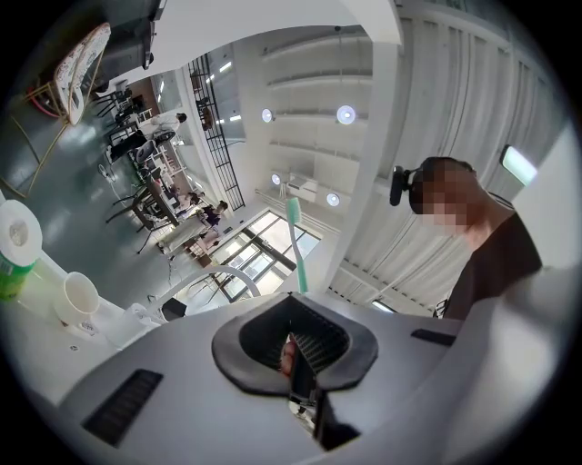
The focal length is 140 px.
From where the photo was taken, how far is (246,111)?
4.731 meters

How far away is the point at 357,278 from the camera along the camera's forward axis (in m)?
2.565

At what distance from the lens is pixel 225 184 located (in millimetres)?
6010

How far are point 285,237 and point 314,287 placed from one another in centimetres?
258.4

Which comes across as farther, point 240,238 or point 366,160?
point 240,238

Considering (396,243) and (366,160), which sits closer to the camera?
(366,160)

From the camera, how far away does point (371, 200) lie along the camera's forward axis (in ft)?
5.329

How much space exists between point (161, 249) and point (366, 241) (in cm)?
317.8

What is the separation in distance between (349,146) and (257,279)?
6.154 m

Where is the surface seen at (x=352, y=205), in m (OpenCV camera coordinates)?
(0.826, -0.292, 1.686)

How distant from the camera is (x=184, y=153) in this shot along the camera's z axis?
480.2 cm

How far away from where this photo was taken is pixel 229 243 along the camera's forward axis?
642.2cm

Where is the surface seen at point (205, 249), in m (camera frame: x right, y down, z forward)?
(-3.798, 0.980, 5.696)

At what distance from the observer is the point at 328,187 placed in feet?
18.102

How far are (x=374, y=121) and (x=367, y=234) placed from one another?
63.57 inches

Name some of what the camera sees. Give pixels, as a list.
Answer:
- small white cup (77, 297)
- toothbrush (295, 245)

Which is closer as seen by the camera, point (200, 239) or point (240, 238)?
point (200, 239)

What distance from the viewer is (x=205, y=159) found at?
15.153ft
